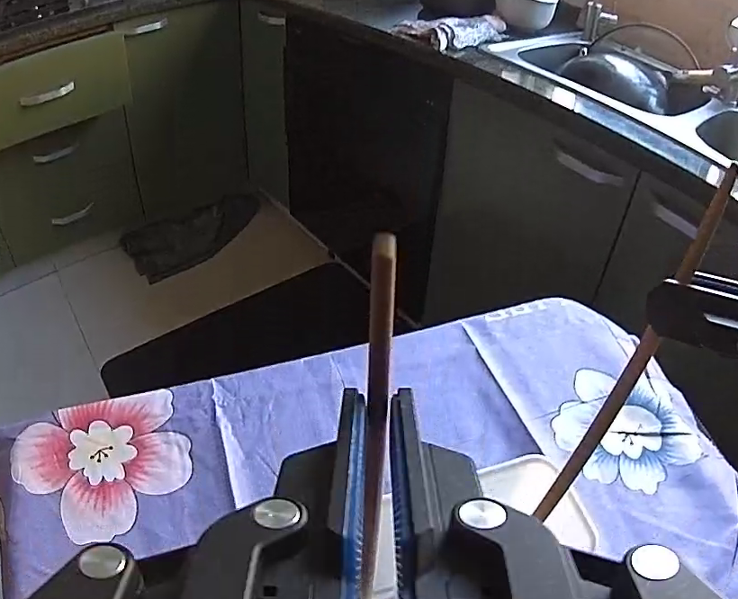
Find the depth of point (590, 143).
791 mm
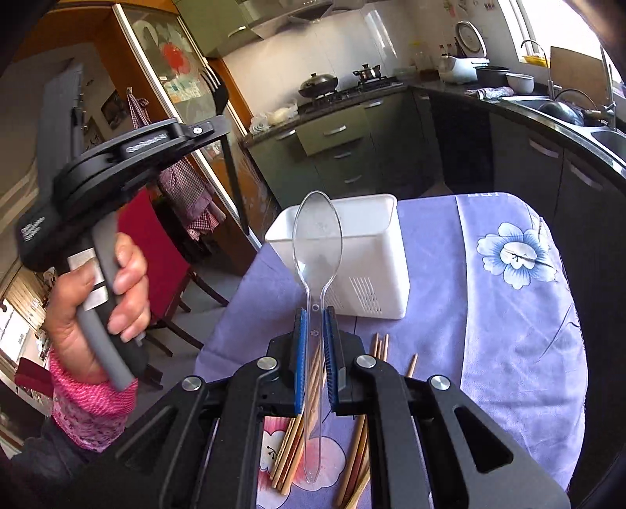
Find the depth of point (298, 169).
1735 mm
